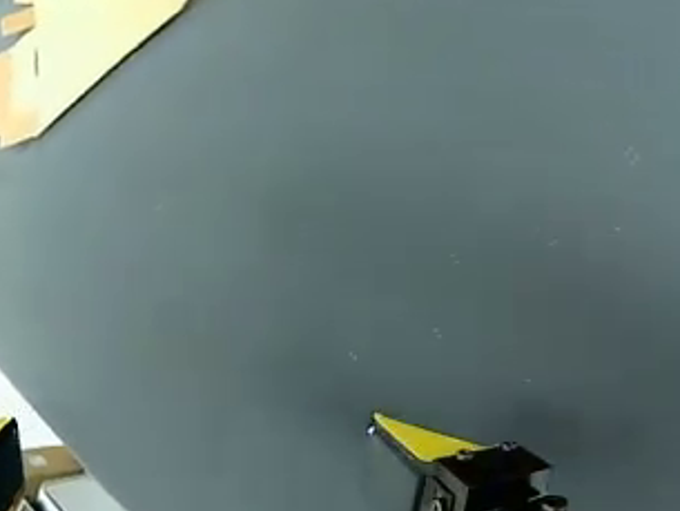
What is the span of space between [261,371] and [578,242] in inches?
6.97

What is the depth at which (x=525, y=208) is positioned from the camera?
0.213 meters

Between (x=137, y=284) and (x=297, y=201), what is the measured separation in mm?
127

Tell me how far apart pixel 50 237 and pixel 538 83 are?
1.226 ft

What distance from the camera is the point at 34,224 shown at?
1.152 feet

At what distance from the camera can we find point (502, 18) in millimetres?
227

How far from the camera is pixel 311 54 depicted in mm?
268

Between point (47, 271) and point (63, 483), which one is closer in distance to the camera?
point (47, 271)

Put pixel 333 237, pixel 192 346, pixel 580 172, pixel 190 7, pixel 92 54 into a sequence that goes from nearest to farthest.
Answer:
pixel 580 172
pixel 333 237
pixel 192 346
pixel 190 7
pixel 92 54

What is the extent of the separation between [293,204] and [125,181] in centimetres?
14.1

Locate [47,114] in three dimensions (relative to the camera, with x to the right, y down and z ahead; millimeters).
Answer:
(-267, -138, 367)

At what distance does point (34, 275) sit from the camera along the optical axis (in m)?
0.341

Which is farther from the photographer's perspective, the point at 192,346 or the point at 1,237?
the point at 1,237

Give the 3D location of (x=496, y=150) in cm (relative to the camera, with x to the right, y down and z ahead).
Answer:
(8.0, -5.0, 22.2)

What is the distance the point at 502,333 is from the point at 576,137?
0.329ft

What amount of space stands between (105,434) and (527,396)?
27.1 centimetres

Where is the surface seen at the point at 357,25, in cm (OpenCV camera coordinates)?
(1.8, -13.5, 25.9)

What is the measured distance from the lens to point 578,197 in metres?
0.204

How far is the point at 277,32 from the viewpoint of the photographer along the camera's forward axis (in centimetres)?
28.0

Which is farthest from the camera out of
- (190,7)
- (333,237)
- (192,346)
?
(190,7)

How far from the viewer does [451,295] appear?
0.221m

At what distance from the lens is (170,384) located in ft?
0.887

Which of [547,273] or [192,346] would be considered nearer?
[547,273]
